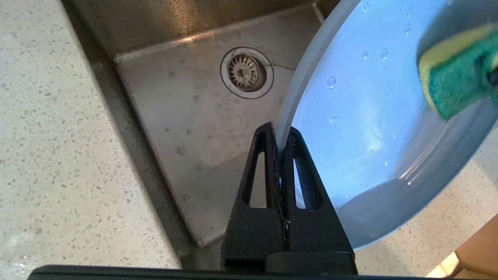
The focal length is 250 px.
Quick check: width of the drain strainer @ (246, 68)?
[A] 1118 millimetres
[B] 528 millimetres
[C] 249 millimetres
[D] 118 millimetres
D
